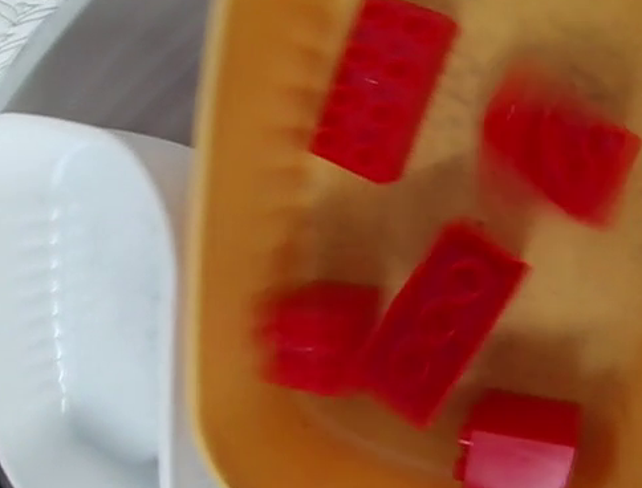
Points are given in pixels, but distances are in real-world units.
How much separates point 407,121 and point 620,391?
0.13 meters

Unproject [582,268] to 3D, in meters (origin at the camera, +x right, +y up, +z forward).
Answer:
(0.093, -0.008, 0.184)

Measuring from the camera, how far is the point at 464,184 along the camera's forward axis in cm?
19.9

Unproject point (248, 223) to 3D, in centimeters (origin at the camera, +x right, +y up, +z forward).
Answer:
(-2.6, 0.7, 19.9)

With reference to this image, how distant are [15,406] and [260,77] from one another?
0.27m

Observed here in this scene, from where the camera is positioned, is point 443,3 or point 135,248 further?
point 135,248

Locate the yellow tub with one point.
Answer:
[204,272]

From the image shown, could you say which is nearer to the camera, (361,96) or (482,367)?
(361,96)

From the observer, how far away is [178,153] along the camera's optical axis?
8.56 inches

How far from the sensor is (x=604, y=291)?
18.2cm

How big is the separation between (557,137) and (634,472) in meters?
0.11

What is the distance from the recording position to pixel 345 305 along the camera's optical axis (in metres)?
0.21

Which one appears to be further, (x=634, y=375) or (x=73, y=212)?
(x=73, y=212)

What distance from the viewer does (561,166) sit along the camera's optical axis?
6.30 inches

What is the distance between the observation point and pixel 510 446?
0.573 ft

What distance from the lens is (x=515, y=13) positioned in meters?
0.18

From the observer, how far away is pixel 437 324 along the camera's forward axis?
0.18 m
